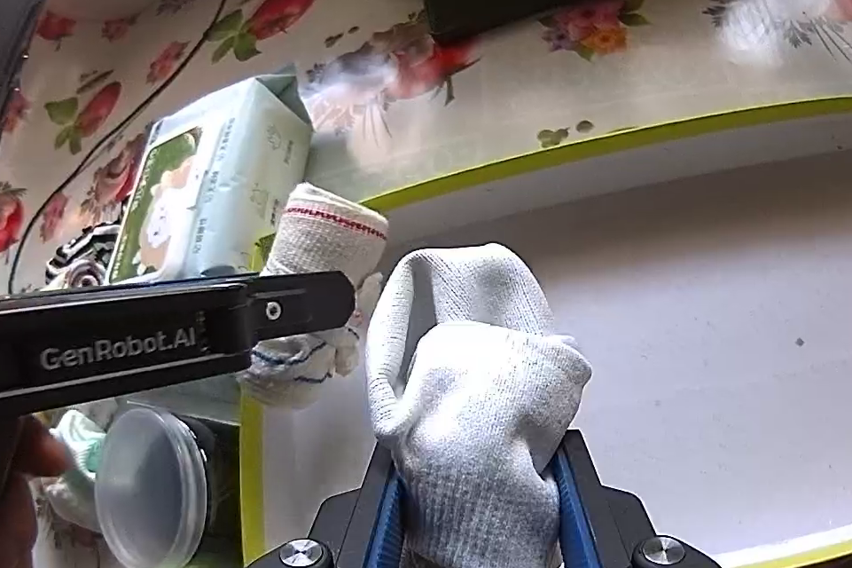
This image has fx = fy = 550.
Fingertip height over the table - 3in
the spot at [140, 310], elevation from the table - 6in
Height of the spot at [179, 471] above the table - 2in
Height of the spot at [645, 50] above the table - 0in
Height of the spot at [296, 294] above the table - 3in
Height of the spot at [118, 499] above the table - 2in
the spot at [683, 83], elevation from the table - 0in
